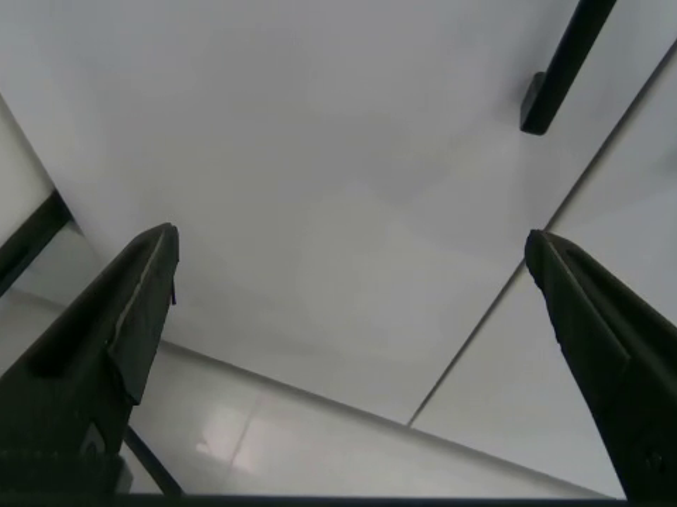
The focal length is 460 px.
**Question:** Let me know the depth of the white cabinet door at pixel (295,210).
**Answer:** about 33.6 cm

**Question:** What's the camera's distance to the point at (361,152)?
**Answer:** about 27.6 cm

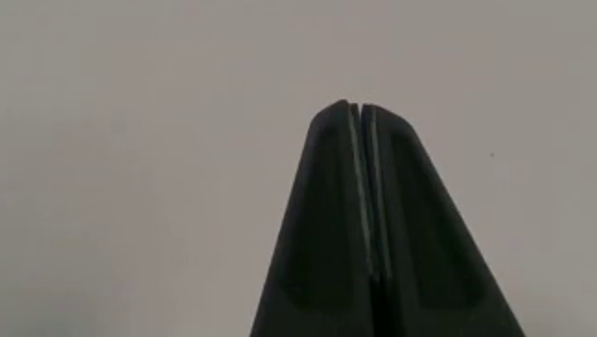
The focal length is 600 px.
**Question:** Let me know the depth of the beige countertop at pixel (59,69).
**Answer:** about 40.5 cm

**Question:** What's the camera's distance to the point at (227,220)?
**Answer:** about 33.1 cm

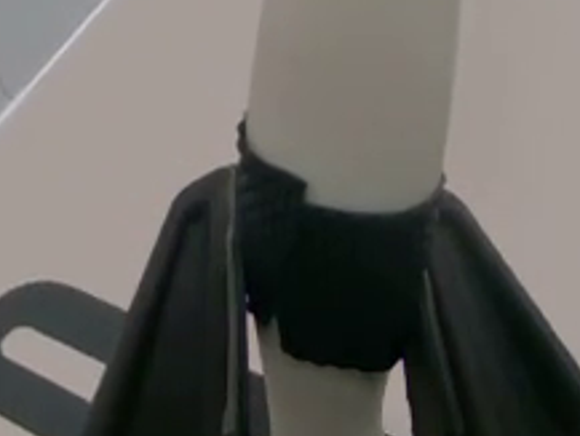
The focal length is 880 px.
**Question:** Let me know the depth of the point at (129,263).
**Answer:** about 48.3 cm

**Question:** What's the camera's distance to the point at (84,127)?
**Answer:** about 57.9 cm

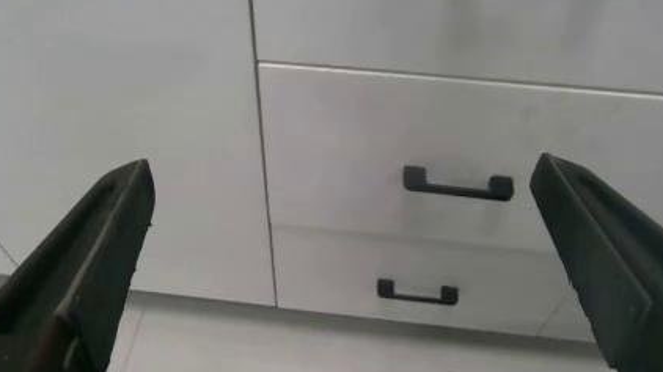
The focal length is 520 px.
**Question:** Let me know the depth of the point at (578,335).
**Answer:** about 76.4 cm

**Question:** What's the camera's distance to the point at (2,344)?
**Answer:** about 7.3 cm

